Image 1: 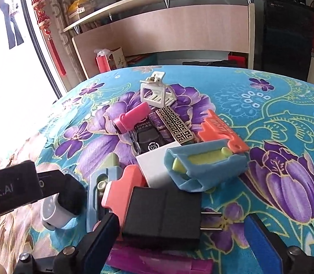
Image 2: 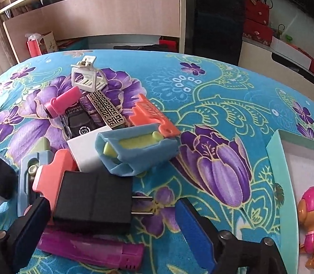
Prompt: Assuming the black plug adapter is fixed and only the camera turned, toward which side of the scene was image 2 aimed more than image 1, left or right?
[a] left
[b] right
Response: b

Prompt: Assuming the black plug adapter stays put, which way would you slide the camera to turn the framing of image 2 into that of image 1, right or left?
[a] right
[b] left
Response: b

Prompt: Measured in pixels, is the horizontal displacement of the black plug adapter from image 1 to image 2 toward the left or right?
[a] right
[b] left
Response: b

